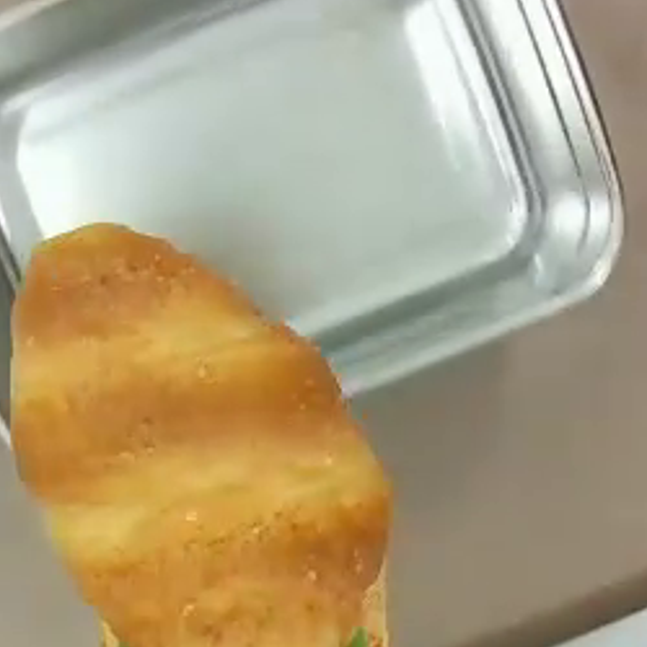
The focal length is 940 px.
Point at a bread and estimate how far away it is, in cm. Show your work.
Pixel: (195, 456)
Edge pixels: (108, 627), (387, 532)
Size in the image = √((387 - 108)² + (627 - 532)²) = 295 px
Real size ≈ 3.9 cm
Distance from the camera = focal length · real size / size in the image = 940 · 3.9 / 295 = 12.4 cm
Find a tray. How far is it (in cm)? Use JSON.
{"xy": [327, 94], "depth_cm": 28.7}
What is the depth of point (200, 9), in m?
0.269
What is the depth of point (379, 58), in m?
0.285
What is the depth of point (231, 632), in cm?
11.2
